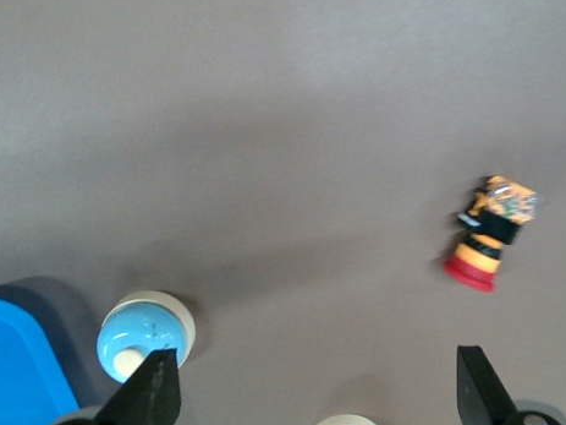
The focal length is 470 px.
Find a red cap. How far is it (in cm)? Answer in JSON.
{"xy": [466, 273], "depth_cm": 32.6}
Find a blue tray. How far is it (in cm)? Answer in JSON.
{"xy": [12, 390], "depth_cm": 34.8}
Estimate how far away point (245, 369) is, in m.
0.36
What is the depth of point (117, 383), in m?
0.35
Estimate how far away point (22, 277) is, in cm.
33.4
